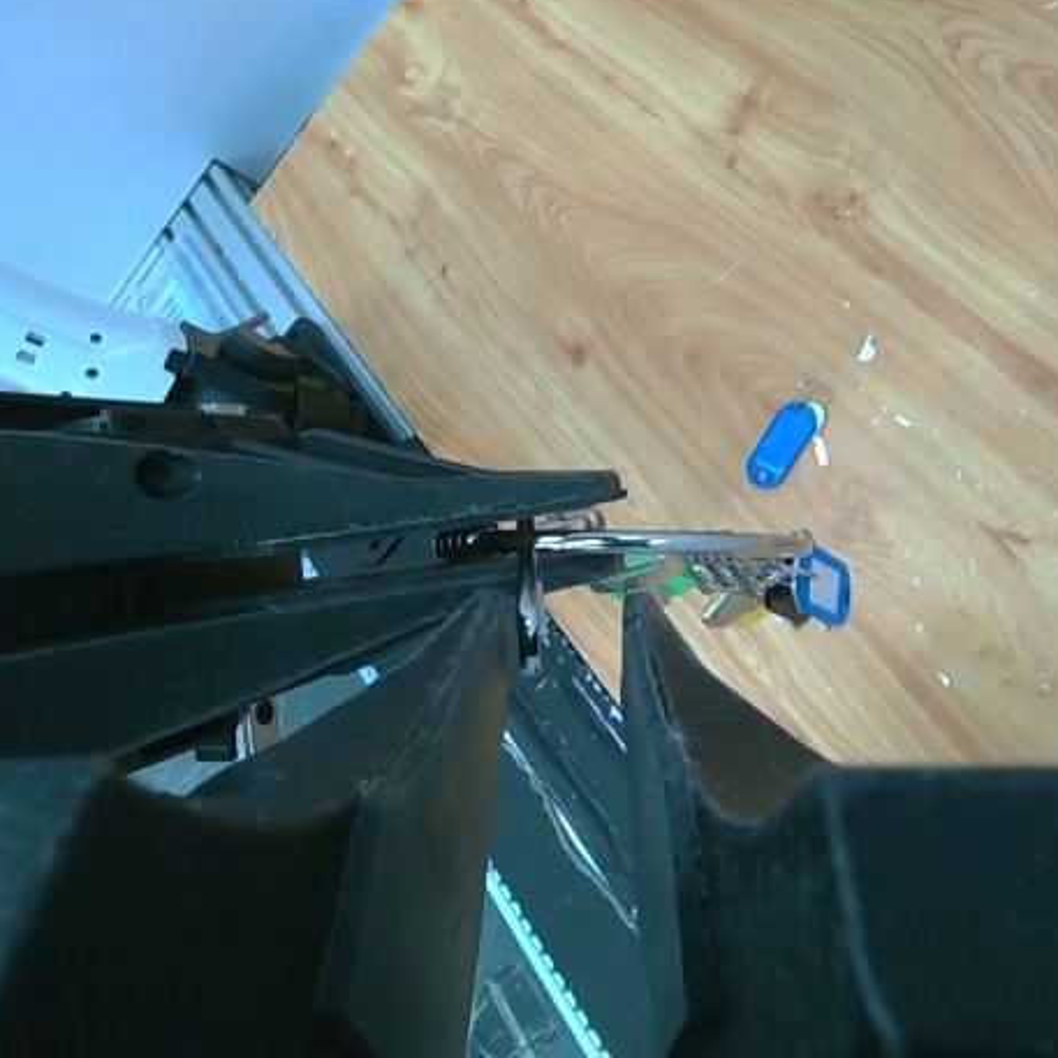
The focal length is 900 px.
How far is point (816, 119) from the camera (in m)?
0.495
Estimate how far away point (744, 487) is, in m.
0.479
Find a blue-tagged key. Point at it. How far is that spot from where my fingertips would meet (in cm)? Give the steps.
Where the fingertips would meet: pixel (562, 615), depth ≈ 14.9 cm
Blue-tagged key: pixel (797, 422), depth ≈ 46.7 cm
Ahead = object depth - fingertip depth = 46.7 - 14.9 = 31.8 cm
Right of the fingertips ≈ 10.8 cm
Down from the fingertips ≈ -5.8 cm
Straight-line distance = √(ahead² + right² + down²) = √(31.8² + 10.8² + (-5.8)²) = 34.1 cm
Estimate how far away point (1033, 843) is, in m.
0.032
